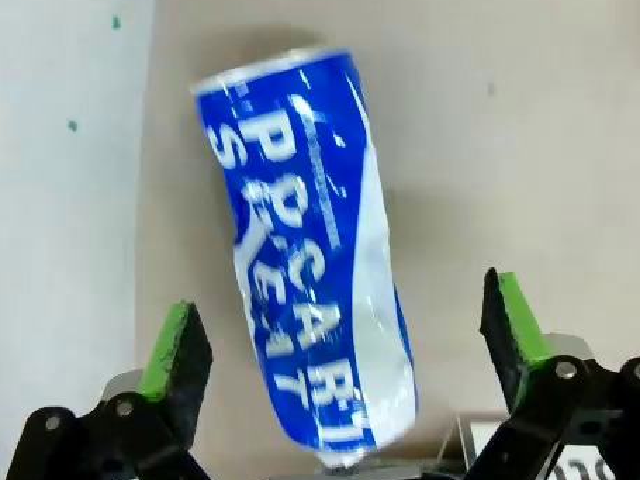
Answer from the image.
the blue can at [287, 124] depth: 14 centimeters
the blue can at [287, 124] breadth: 5 centimeters
